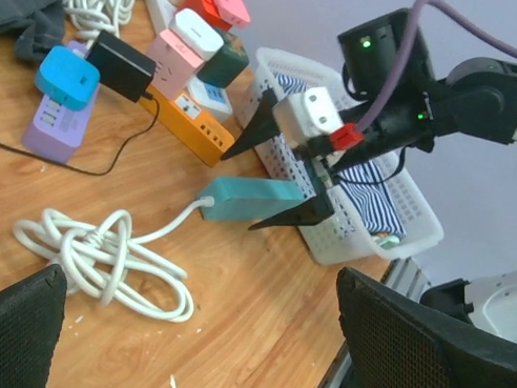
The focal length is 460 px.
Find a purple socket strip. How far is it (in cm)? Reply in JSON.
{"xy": [54, 124], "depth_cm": 43.2}
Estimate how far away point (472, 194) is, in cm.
76.2
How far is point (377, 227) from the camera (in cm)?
64.3
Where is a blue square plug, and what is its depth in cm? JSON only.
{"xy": [67, 77], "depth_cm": 45.5}
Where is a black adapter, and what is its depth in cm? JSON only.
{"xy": [123, 64], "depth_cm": 48.8}
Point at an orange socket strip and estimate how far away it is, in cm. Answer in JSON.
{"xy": [193, 124], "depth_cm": 58.0}
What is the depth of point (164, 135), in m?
0.583
